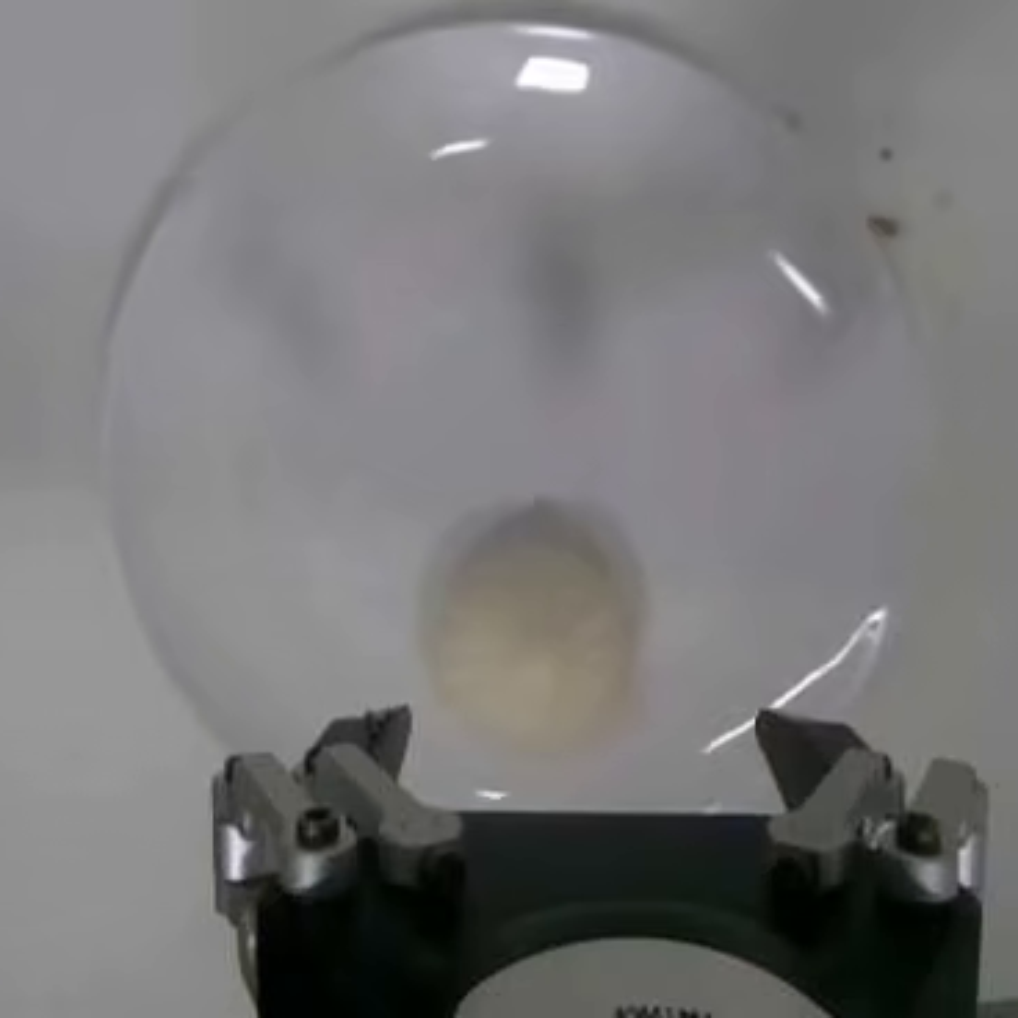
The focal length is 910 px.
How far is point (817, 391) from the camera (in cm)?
38.5
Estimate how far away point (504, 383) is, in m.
0.366
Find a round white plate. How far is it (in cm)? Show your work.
Position in the image: (261, 361)
Edge pixels: (106, 411), (930, 419)
Span in the image = sqrt((930 - 106)^2 + (419 - 411)^2) = 824 px
Physical span ≈ 33.4 cm
Depth = focal length * physical span / span in the image = 910 * 33.4 / 824 = 36.9 cm
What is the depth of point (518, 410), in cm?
36.8
